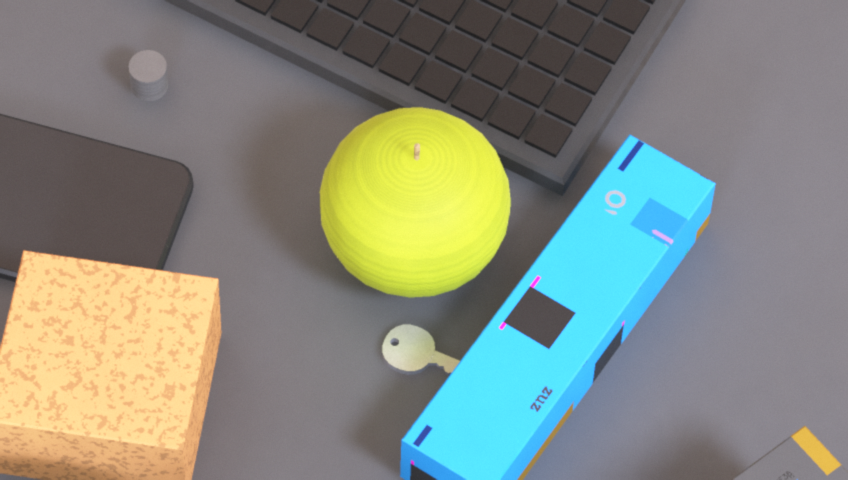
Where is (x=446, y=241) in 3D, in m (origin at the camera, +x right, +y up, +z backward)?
(0.010, -0.001, -1.579)

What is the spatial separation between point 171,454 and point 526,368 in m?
0.16

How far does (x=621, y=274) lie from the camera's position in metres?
1.60

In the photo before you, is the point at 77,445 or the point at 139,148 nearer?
the point at 77,445

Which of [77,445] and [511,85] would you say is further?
[511,85]

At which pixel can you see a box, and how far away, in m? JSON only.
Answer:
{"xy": [561, 321], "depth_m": 1.588}

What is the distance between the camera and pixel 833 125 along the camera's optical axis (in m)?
1.68

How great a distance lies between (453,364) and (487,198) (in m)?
0.08

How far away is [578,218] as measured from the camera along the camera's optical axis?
5.292 ft

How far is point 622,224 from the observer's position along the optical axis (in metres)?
1.61

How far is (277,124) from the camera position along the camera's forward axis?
1678 mm

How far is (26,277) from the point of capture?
1.58 metres

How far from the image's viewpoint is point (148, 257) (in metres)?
1.63

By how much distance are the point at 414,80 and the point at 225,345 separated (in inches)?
6.10

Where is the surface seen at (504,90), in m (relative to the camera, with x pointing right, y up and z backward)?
(0.037, 0.068, -1.673)

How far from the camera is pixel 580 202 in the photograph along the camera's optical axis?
1.62 metres

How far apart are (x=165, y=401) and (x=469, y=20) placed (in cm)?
25.4
